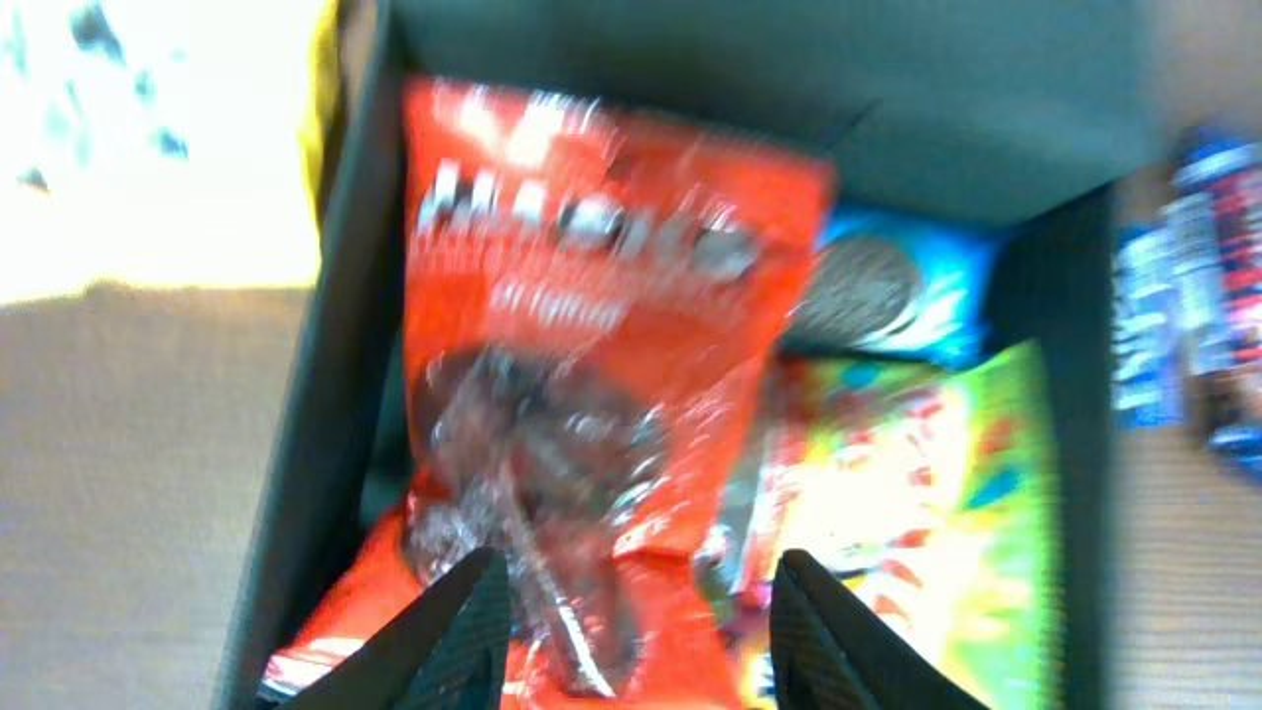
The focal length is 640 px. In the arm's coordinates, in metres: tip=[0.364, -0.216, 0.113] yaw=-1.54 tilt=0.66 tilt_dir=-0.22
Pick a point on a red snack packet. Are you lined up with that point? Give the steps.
Red snack packet: at (572, 336)
Spot straight below the gripper: (590, 547)
Gap right in the picture ~ -0.005 m
Gap up in the picture ~ 0.047 m
Picture right, in the arm's axes = (cos(yaw), sin(yaw)) = (cos(-1.54), sin(-1.54)) = (0.031, -1.000)
Picture up, in the arm's axes = (-sin(yaw), cos(yaw)) = (1.000, 0.031)
Move = gap right * picture right + gap up * picture up = -0.005 * (0.031, -1.000) + 0.047 * (1.000, 0.031) = (0.047, 0.006) m
Target = tip + move = (0.364, -0.216) + (0.047, 0.006) = (0.411, -0.210) m
Length of the move = sqrt(0.047**2 + 0.006**2) = 0.047 m
Lined up (within 0.02 m)? 0.047 >= 0.02, so no
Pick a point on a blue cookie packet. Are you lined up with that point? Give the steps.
Blue cookie packet: at (888, 296)
Spot straight below the gripper: (590, 547)
Gap right in the picture ~ 0.092 m
Gap up in the picture ~ 0.069 m
Picture right, in the arm's axes = (cos(yaw), sin(yaw)) = (cos(-1.54), sin(-1.54)) = (0.031, -1.000)
Picture up, in the arm's axes = (-sin(yaw), cos(yaw)) = (1.000, 0.031)
Move = gap right * picture right + gap up * picture up = 0.092 * (0.031, -1.000) + 0.069 * (1.000, 0.031) = (0.072, -0.090) m
Target = tip + move = (0.364, -0.216) + (0.072, -0.090) = (0.436, -0.306) m
Length of the move = sqrt(0.072**2 + (-0.090)**2) = 0.115 m
Lined up (within 0.02 m)? 0.115 >= 0.02, so no
